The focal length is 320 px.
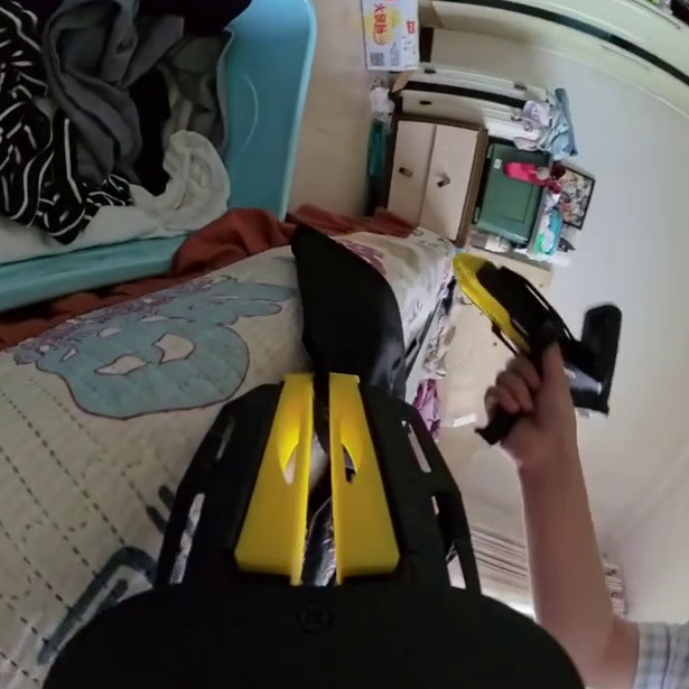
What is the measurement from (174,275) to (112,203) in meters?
0.120

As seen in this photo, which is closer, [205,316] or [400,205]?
[205,316]

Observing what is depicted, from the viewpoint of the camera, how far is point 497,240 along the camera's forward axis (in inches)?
58.21

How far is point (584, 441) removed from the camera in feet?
5.989

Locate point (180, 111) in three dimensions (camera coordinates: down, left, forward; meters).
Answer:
(-0.332, 0.219, 0.334)

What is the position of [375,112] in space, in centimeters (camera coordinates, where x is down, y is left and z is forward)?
(-100.2, -15.0, 115.8)

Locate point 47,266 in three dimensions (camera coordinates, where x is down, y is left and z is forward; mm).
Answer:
(-66, 224, 169)

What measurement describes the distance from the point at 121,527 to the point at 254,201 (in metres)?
0.405

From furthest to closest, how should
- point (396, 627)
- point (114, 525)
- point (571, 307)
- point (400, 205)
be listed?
point (571, 307), point (400, 205), point (114, 525), point (396, 627)

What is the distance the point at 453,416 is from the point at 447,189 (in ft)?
4.841

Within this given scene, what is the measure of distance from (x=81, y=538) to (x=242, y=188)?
0.427 meters

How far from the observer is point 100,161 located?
0.718 ft

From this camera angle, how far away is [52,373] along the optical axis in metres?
0.084

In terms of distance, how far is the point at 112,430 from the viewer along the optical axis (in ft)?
0.262

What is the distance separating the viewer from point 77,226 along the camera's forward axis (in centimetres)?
19.9

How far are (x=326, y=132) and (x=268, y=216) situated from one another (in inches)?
29.85

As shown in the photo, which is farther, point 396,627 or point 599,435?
point 599,435

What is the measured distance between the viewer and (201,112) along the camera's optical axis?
337 mm

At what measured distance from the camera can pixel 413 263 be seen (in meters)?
0.539

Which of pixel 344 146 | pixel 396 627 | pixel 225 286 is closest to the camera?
pixel 396 627

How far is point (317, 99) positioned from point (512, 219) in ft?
3.426

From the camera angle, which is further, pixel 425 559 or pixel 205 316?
pixel 205 316

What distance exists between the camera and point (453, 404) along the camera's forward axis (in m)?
2.043
